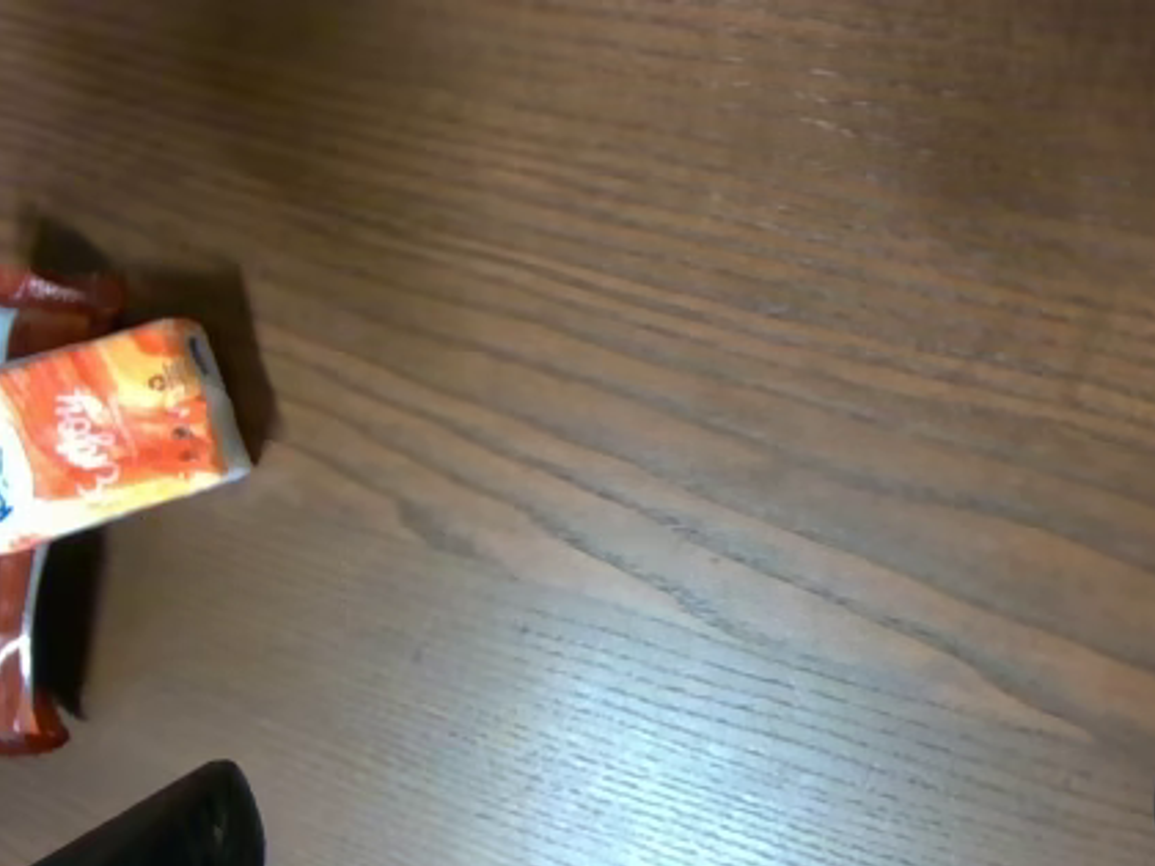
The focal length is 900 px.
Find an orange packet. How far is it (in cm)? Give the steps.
Position in the image: (89, 430)
Opposite edges: (61, 350), (115, 514)
Span in the image = √((115 − 61)² + (514 − 350)²) = 173 px
Physical span ≈ 4.9 cm
Depth = focal length × physical span ÷ span in the image = 900 × 4.9 ÷ 173 = 25.5 cm
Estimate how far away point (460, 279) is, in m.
0.26
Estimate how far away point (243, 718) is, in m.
0.31
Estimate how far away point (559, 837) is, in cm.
28.0
